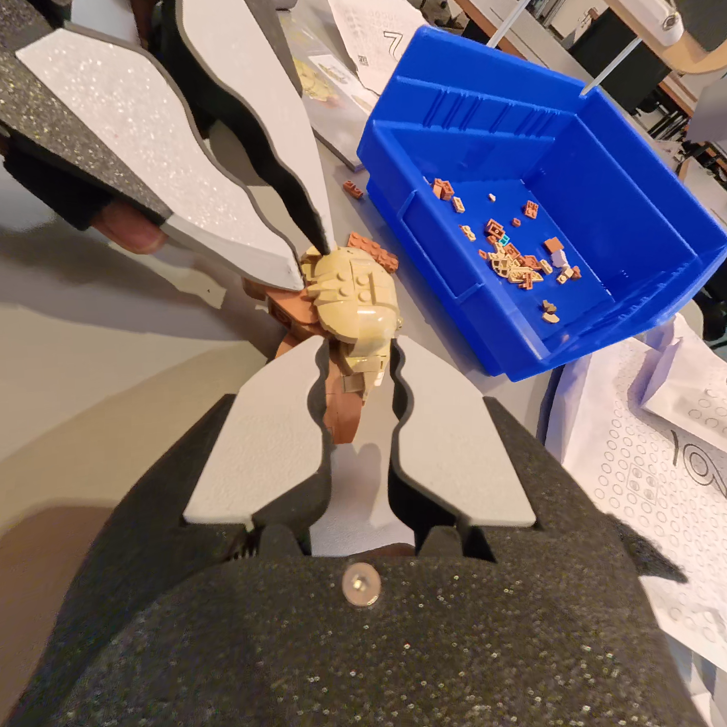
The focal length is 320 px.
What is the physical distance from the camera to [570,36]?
260.7cm

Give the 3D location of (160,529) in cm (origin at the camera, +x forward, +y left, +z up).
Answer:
(6.0, 3.8, -3.1)

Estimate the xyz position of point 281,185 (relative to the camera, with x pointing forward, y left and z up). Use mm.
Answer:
(126, 33, 70)

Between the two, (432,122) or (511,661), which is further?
(432,122)

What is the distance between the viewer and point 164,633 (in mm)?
44

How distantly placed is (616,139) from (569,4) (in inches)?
251.23

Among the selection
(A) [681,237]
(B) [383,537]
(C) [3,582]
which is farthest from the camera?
(A) [681,237]

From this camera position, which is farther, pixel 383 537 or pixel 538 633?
pixel 383 537

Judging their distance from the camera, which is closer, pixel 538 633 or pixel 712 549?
pixel 538 633

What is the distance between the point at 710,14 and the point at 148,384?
60.9 centimetres

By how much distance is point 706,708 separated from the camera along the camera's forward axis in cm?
23.3

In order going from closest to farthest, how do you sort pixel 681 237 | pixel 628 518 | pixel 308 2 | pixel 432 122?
pixel 628 518 → pixel 432 122 → pixel 681 237 → pixel 308 2

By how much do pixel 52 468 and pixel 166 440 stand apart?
3.7 centimetres

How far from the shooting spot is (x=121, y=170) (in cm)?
8.6

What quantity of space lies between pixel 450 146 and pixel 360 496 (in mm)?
295

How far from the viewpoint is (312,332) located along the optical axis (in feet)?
0.47

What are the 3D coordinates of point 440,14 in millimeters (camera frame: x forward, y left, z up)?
(3347, -794, 3638)

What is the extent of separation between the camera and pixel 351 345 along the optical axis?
145mm

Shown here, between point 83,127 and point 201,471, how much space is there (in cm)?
9.0

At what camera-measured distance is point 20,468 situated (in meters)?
0.12

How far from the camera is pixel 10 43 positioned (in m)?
0.07

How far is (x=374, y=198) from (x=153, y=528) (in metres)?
0.27

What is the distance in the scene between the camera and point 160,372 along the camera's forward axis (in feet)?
0.49
